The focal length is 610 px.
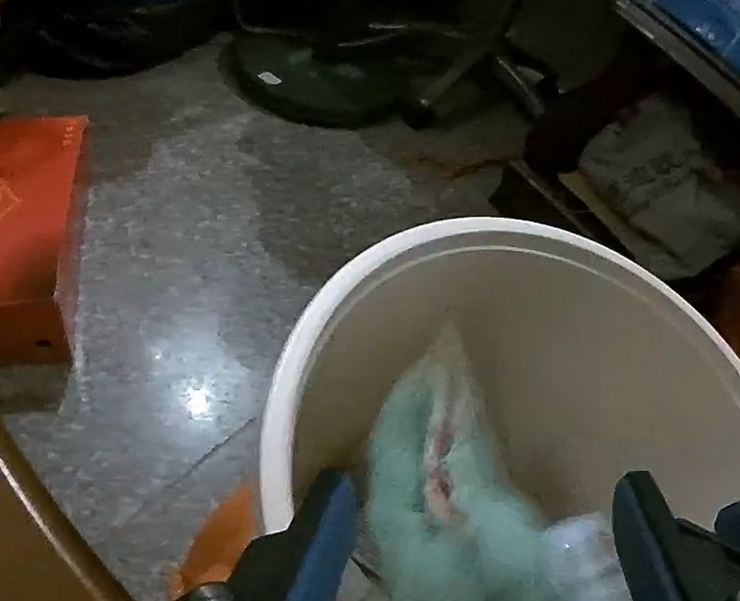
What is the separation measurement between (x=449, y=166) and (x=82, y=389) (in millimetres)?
721

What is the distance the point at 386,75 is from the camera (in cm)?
110.8

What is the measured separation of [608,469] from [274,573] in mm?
324

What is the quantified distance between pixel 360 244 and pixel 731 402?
65.8 centimetres

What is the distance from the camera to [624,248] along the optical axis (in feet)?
2.871

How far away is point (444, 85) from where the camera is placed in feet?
3.581

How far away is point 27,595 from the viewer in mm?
136

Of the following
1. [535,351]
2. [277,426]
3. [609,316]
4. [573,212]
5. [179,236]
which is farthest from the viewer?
[573,212]

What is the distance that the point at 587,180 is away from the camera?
90.5cm

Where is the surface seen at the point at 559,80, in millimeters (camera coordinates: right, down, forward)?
(383, -470, 1172)

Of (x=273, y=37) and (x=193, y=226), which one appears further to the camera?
(x=273, y=37)

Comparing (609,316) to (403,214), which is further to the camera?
(403,214)

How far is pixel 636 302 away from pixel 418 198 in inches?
27.81

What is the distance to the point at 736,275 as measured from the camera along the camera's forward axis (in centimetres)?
83.0

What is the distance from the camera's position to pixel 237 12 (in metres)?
1.016

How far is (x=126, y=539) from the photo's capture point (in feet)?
1.830

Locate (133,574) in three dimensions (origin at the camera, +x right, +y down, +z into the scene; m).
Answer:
(-0.252, 0.268, 0.540)

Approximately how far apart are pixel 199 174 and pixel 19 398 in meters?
0.428

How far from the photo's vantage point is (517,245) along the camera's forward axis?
0.286 m

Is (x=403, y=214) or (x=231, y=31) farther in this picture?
(x=231, y=31)

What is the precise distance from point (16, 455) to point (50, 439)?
0.502 meters

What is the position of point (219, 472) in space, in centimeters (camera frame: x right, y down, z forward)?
(-17.0, 18.3, 63.2)

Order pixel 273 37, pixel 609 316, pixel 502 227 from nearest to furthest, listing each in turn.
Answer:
pixel 502 227
pixel 609 316
pixel 273 37
